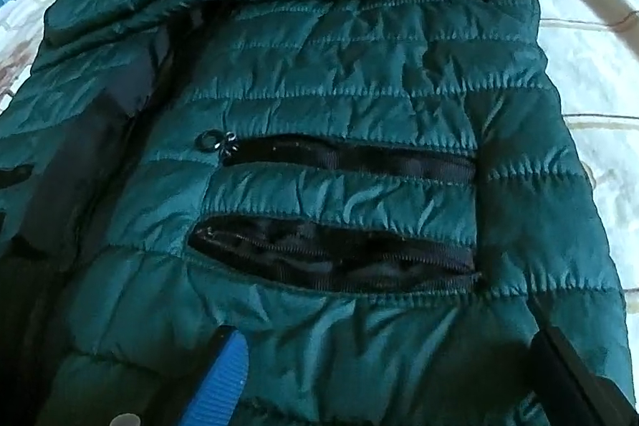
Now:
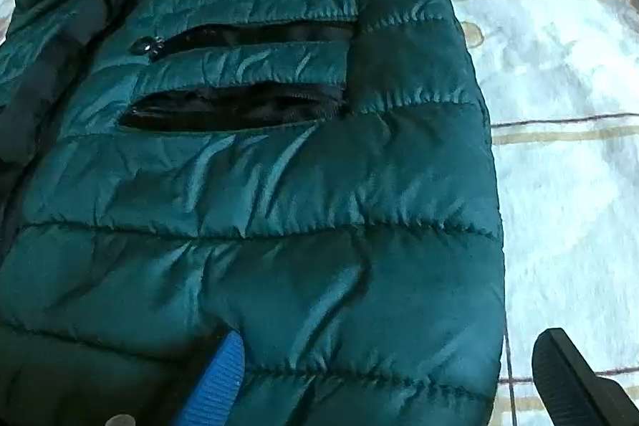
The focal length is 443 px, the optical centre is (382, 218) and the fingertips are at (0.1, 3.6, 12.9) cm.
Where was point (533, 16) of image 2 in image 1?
out of view
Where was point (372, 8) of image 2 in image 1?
[497, 147]
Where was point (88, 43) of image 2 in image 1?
[135, 115]
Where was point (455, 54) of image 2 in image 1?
[596, 226]
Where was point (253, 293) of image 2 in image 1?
out of view
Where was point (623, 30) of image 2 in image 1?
out of view
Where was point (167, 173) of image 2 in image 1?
[267, 332]
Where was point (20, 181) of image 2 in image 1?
[60, 283]
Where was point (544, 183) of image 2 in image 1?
out of view
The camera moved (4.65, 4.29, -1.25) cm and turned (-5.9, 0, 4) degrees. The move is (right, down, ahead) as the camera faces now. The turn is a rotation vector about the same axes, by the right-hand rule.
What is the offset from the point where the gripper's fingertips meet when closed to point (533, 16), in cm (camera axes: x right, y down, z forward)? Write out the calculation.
In image 1: out of view, so can't triangulate
Estimated depth ≈ 19.2 cm
Right of the camera ≈ 7.4 cm
Down from the camera ≈ -9.9 cm
Offset = (right, down, depth) - fingertips = (7.4, -9.9, 19.2) - (0.1, 3.6, 12.9) = (7.3, -13.5, 6.3) cm
Between the fingers? no
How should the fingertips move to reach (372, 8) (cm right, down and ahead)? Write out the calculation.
In image 1: (497, 147)
Lens distortion: noticeable, but triangulation still works here
With the camera's turn undone = (497, 147) rotated by (5.9, 0, -4) degrees = (493, 91)
Parallax in x = 493 - 372 = 121 px
Pixels from centre = 493 - 382 = 111 px
Depth = (focal length * move right - pixels from centre * move ahead) / parallax = (443 * 4.65 - 111 * (-1.25)) / 121 = (2059.95 - (-138.75)) / 121 = 2198.7 / 121 = 18.2 cm
Right of the camera ≈ -0.4 cm
Down from the camera ≈ -9.3 cm
Offset = (right, down, depth) - fingertips = (-0.4, -9.3, 18.2) - (0.1, 3.6, 12.9) = (-0.5, -12.9, 5.3) cm
Between the fingers? no
